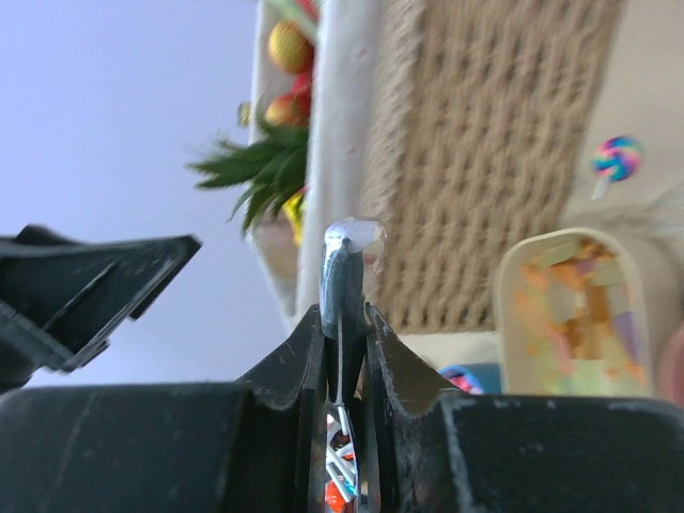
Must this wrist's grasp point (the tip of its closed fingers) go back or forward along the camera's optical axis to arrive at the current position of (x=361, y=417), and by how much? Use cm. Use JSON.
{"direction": "back", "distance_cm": 2.7}

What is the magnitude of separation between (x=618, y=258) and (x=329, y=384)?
0.656 ft

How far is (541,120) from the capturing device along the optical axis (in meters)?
0.260

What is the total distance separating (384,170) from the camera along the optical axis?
0.234m

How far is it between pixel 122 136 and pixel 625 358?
2.312 ft

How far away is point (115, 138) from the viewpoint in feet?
2.121

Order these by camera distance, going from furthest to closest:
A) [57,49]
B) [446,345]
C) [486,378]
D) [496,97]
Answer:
[57,49], [446,345], [486,378], [496,97]

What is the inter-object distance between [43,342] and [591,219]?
1.062ft

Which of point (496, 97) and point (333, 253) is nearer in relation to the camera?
point (333, 253)

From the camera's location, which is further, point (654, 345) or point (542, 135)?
point (542, 135)

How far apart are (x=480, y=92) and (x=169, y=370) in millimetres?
640

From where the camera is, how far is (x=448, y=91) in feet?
0.768

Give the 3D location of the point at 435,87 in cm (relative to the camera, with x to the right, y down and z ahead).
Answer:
(4.7, -9.7, 23.1)

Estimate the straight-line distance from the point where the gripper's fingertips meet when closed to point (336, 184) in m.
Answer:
0.099

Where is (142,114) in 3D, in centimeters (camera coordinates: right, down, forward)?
(-32.8, -23.4, 65.8)

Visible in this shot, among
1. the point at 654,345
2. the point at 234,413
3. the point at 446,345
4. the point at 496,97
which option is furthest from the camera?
the point at 446,345

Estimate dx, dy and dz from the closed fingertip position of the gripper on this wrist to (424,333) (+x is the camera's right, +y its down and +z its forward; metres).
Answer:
(0.053, 0.031, 0.143)

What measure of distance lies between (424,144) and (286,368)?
18.3 cm

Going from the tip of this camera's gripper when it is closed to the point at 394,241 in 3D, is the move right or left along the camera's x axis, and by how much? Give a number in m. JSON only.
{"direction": "right", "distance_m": 0.028}

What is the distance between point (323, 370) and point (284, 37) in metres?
0.293

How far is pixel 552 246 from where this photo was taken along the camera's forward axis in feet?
0.890

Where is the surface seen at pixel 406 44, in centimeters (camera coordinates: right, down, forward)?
(2.9, -11.2, 21.4)

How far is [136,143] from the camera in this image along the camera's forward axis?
656 millimetres

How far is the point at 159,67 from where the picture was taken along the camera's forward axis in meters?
0.664

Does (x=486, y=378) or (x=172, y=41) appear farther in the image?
(x=172, y=41)

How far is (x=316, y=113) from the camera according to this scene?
8.41 inches

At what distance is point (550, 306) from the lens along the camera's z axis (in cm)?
27.6
